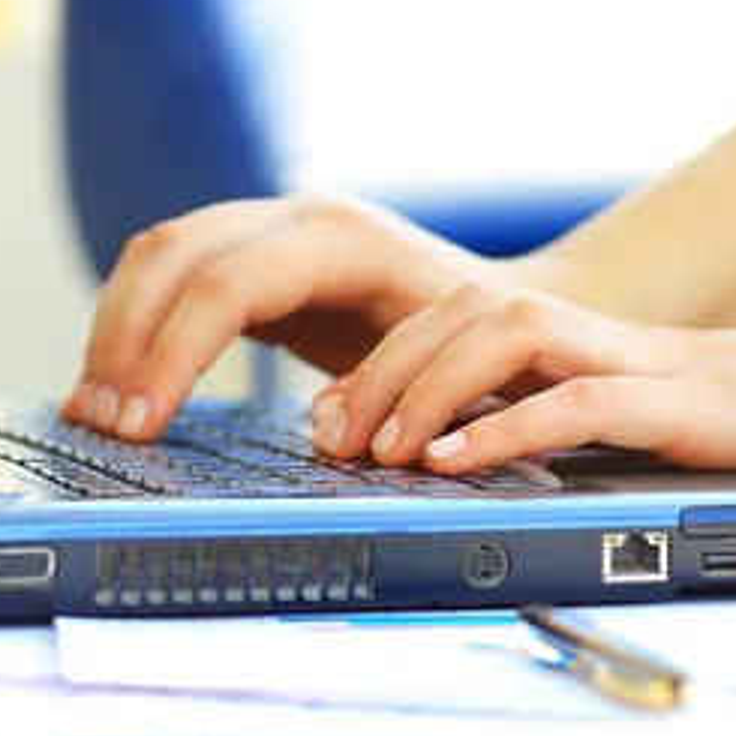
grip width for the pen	0.4 in
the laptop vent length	2.4 in
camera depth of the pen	33.5 in
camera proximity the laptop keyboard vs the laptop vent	the laptop vent
